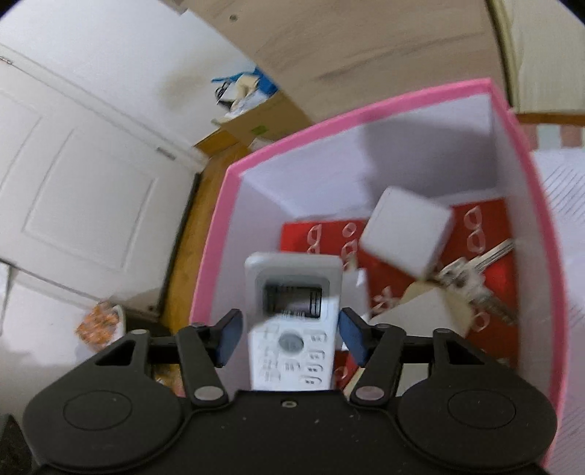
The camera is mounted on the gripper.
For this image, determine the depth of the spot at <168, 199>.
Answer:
Depth: 119.3cm.
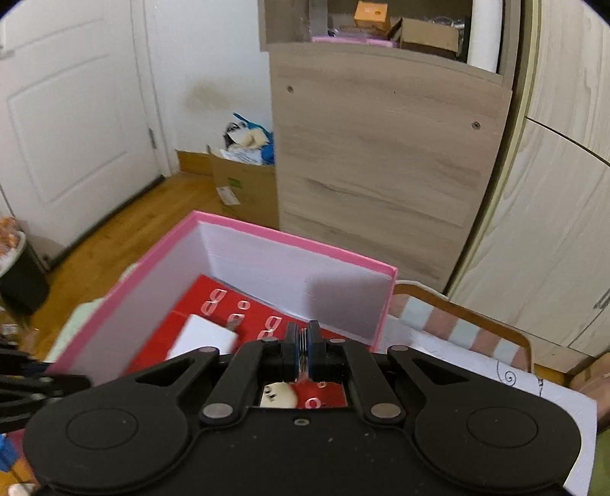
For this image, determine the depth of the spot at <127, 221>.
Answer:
Depth: 103.9cm.
